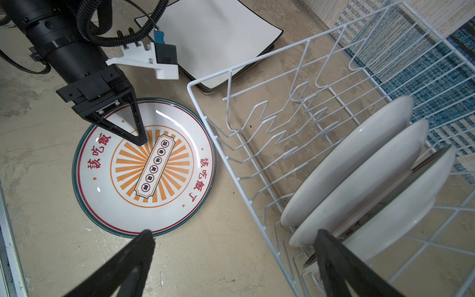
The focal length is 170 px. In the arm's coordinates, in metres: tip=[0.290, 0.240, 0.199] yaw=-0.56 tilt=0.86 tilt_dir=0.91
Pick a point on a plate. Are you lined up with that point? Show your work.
Plate: pixel (388, 122)
Spot straight below the gripper: (218, 227)
Error right in the picture ~ 0.130 m
Error up in the picture ~ 0.082 m
Picture right, in the arm's axes = (cos(yaw), sin(yaw)) = (cos(-0.56), sin(-0.56)) = (0.847, -0.531)
Picture up, in the arm's axes = (-sin(yaw), cos(yaw)) = (0.531, 0.847)
Move = error right * picture right + error up * picture up = 0.130 * (0.847, -0.531) + 0.082 * (0.531, 0.847) = (0.154, 0.000) m
Goal = tip + move = (0.290, 0.240) + (0.154, 0.000) = (0.444, 0.240) m
Distance to move = sqrt(0.154**2 + 0.000**2) = 0.154 m
Lined up (within 0.02 m)? 0.154 >= 0.02, so no
